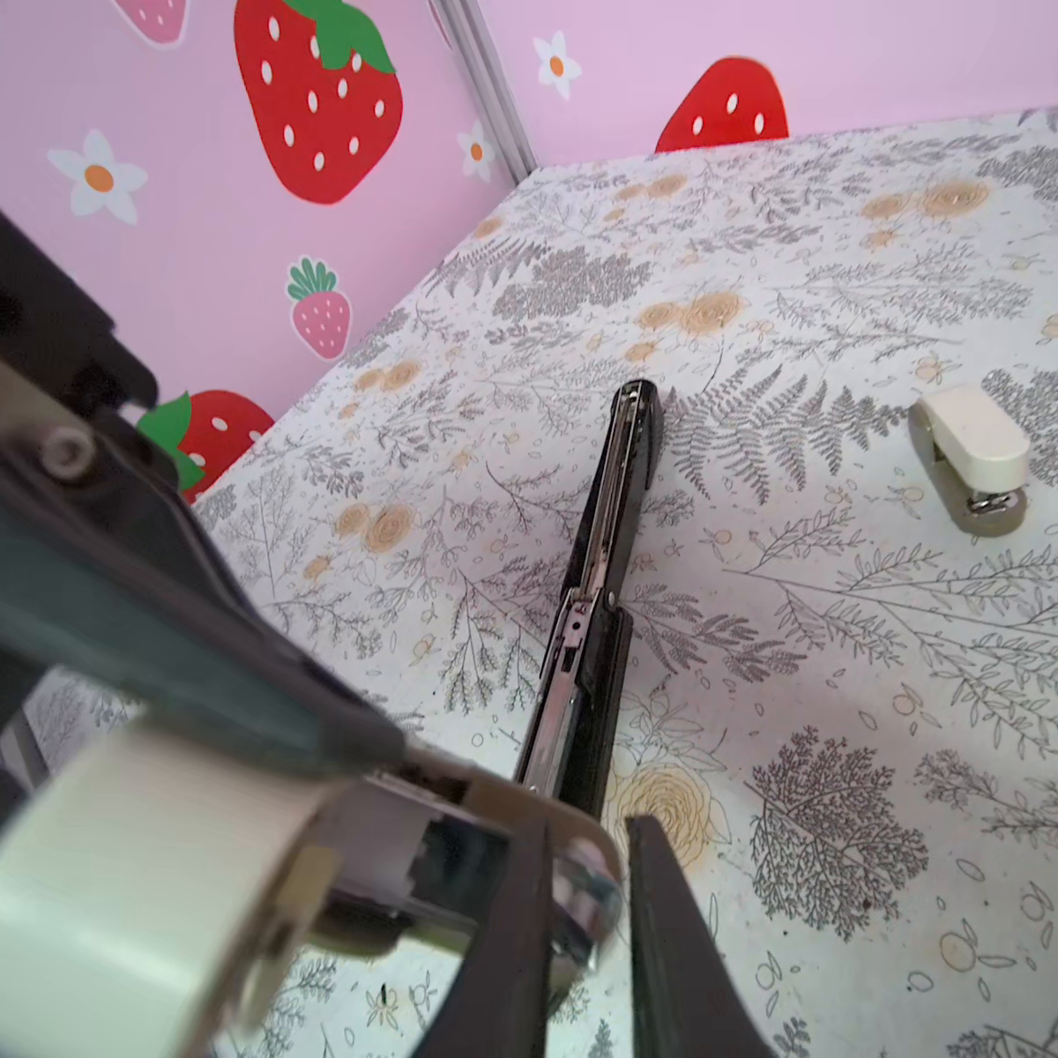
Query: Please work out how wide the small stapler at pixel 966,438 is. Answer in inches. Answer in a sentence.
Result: The estimated width of the small stapler at pixel 966,438 is 1.8 inches.
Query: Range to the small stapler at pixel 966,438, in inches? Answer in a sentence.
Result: The picture puts the small stapler at pixel 966,438 at a depth of 9.3 inches.
